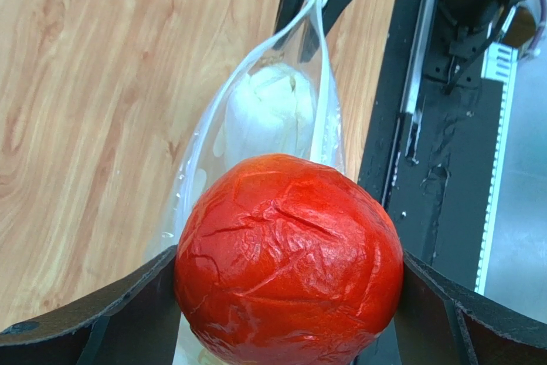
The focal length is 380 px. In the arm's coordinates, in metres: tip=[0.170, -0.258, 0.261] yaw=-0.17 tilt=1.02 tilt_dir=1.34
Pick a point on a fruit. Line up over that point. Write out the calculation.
Fruit: at (288, 264)
Where the gripper would land: (290, 259)
Error right in the picture ~ -0.005 m
Error up in the picture ~ -0.003 m
Picture right, in the arm's axes = (cos(yaw), sin(yaw)) = (cos(-0.17), sin(-0.17)) = (0.986, -0.169)
Picture up, in the arm's axes = (-sin(yaw), cos(yaw)) = (0.169, 0.986)
Move = error right * picture right + error up * picture up = -0.005 * (0.986, -0.169) + (-0.003) * (0.169, 0.986) = (-0.005, -0.002) m
Target = tip + move = (0.170, -0.258) + (-0.005, -0.002) = (0.165, -0.260) m
Distance to move = sqrt((-0.005)**2 + (-0.002)**2) = 0.005 m
Lined up to begin with (within 0.02 m)? 0.005 < 0.02, so yes
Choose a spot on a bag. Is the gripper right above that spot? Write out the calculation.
Bag: at (264, 119)
Where the gripper would land: (290, 259)
Error right in the picture ~ -0.010 m
Error up in the picture ~ 0.077 m
Picture right, in the arm's axes = (cos(yaw), sin(yaw)) = (cos(-0.17), sin(-0.17)) = (0.986, -0.169)
Picture up, in the arm's axes = (-sin(yaw), cos(yaw)) = (0.169, 0.986)
Move = error right * picture right + error up * picture up = -0.010 * (0.986, -0.169) + 0.077 * (0.169, 0.986) = (0.003, 0.078) m
Target = tip + move = (0.170, -0.258) + (0.003, 0.078) = (0.173, -0.180) m
Distance to move = sqrt(0.003**2 + 0.078**2) = 0.078 m
Lined up (within 0.02 m)? 0.078 >= 0.02, so no
